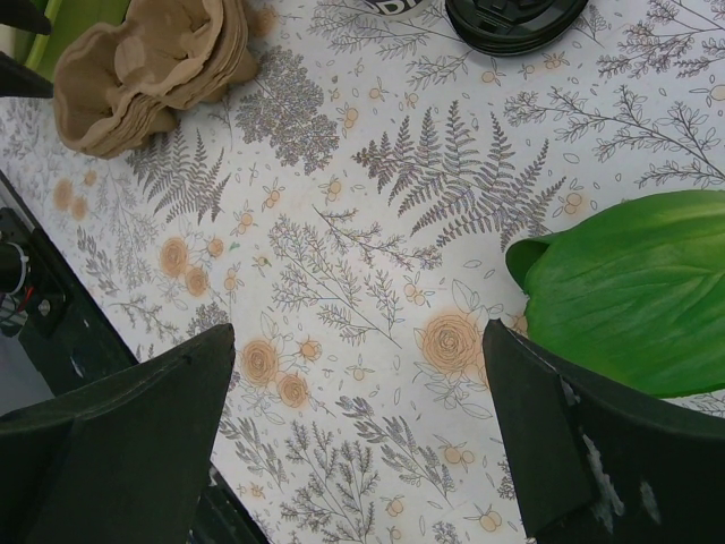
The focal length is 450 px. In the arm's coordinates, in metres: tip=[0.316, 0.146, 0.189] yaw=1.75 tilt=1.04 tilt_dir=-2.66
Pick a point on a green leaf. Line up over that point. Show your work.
Green leaf: at (625, 289)
Where the gripper would land: (476, 326)
Error right in the image ≈ 0.086 m
Error up in the image ≈ 0.019 m
Image right, in the arm's axes = (cos(yaw), sin(yaw)) = (cos(1.75), sin(1.75)) = (-0.178, 0.984)
Image up, in the arm's axes = (-sin(yaw), cos(yaw)) = (-0.984, -0.178)
Move = error right × image right + error up × image up = 0.086 × (-0.178, 0.984) + 0.019 × (-0.984, -0.178) = (-0.034, 0.081) m
Goal = tip + move = (0.316, 0.146) + (-0.034, 0.081) = (0.282, 0.227) m
Length of the move = √((-0.034)² + 0.081²) = 0.088 m
Lined up already (within 0.02 m)? 0.088 ≥ 0.02, so no
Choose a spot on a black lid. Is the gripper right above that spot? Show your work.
Black lid: at (496, 27)
Where the gripper would land: (476, 326)
Error right in the image ≈ 0.025 m
Error up in the image ≈ 0.192 m
Image right, in the arm's axes = (cos(yaw), sin(yaw)) = (cos(1.75), sin(1.75)) = (-0.178, 0.984)
Image up, in the arm's axes = (-sin(yaw), cos(yaw)) = (-0.984, -0.178)
Move = error right × image right + error up × image up = 0.025 × (-0.178, 0.984) + 0.192 × (-0.984, -0.178) = (-0.193, -0.010) m
Goal = tip + move = (0.316, 0.146) + (-0.193, -0.010) = (0.123, 0.136) m
Length of the move = √((-0.193)² + (-0.010)²) = 0.193 m
Lined up (within 0.02 m)? 0.193 ≥ 0.02, so no
